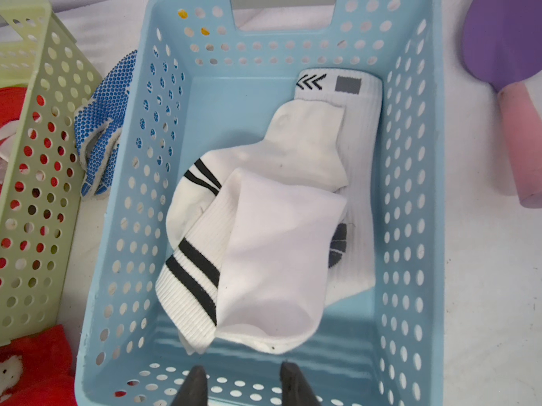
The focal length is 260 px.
Where would you grab the pink handle, its right or left side, to pull it in toward the middle of the image?
Left
Sliding a ruler held flat across the picture from its top edge downward, which of the white sock near column 346, row 88 or the pink handle does the ruler reach first?
The white sock
Spin the picture a full turn in its own plane. Which side of the pink handle is the white sock near column 346, row 88 on then, left or right?
Left
